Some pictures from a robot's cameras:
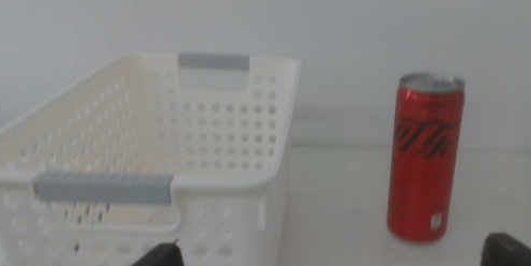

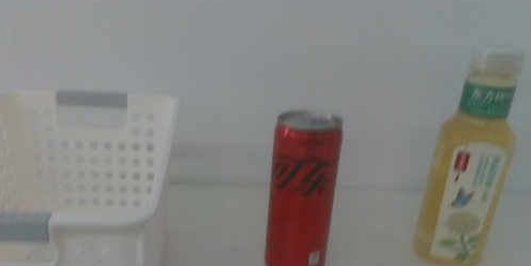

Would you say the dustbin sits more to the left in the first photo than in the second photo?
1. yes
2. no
2. no
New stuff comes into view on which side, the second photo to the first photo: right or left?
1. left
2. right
1. left
